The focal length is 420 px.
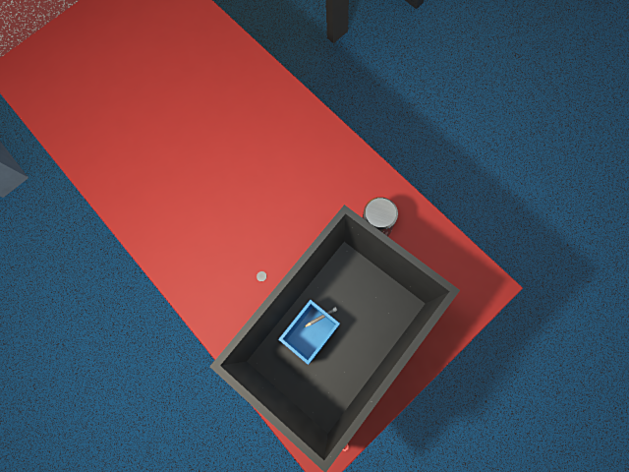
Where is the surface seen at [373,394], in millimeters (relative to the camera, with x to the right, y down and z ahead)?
(100, 267, 699)

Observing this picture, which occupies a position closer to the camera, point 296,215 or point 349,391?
point 349,391

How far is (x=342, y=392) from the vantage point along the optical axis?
906mm

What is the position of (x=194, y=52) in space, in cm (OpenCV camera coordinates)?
(-33.6, -51.2, 116.0)

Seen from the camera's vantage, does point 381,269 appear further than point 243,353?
Yes

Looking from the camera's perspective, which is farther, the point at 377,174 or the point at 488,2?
the point at 488,2

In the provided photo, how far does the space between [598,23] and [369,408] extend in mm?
2366

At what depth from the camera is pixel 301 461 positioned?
87.9 centimetres

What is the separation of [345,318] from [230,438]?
1069mm

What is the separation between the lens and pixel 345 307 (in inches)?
37.52

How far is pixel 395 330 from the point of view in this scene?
3.062 feet

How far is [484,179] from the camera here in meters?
1.918

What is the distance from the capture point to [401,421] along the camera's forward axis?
1676mm

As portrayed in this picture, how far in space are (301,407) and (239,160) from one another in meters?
0.611

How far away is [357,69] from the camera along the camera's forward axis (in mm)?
2107

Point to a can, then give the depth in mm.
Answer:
[380, 214], 893 mm

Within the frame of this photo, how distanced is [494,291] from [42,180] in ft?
6.915

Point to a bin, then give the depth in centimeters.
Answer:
(310, 332), 94.0 centimeters

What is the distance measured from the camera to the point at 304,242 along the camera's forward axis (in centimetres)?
100.1
